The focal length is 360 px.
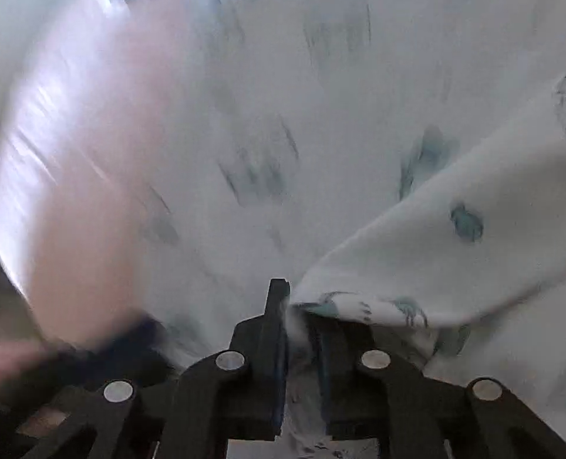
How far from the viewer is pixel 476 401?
0.244 ft

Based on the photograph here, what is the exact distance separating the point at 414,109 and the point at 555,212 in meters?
0.076

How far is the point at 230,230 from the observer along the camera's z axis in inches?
7.75

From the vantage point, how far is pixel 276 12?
0.710 feet

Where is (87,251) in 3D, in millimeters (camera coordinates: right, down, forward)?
(-175, 23, 292)

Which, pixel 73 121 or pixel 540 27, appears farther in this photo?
pixel 73 121

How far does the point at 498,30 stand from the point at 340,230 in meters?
0.121

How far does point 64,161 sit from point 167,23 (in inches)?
8.07

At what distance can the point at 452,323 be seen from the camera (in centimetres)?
12.0

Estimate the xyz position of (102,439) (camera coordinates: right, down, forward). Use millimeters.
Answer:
(-40, 47, 63)

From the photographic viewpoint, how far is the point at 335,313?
118 millimetres

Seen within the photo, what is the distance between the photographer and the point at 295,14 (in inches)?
8.05

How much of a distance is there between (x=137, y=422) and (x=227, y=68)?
0.727 feet

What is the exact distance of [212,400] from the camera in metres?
0.078

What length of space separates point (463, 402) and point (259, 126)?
17.2 cm

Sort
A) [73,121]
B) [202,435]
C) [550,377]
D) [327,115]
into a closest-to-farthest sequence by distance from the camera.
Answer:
[202,435]
[550,377]
[327,115]
[73,121]

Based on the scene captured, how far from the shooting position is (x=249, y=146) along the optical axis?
0.202 metres

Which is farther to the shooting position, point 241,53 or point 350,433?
point 241,53

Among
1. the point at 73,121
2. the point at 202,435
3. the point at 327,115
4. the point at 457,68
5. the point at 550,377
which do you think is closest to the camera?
the point at 202,435

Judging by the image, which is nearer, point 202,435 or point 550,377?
point 202,435

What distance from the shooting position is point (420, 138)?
0.472ft

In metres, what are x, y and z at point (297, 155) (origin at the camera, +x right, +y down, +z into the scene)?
(0.007, -0.037, 0.181)

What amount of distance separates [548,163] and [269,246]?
13.0 cm
